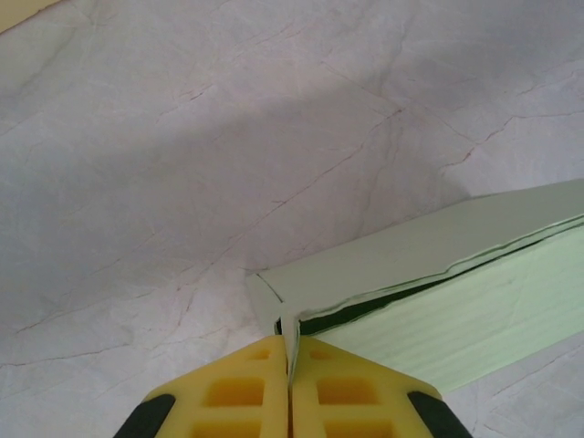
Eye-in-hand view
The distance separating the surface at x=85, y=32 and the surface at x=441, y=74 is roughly 8.7 inches.
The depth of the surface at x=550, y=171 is 9.5 inches.
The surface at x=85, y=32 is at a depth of 8.0 inches.
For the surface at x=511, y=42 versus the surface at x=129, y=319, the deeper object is the surface at x=511, y=42.
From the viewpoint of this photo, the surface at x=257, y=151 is 8.3 inches away.
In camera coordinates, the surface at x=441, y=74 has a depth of 9.3 inches.
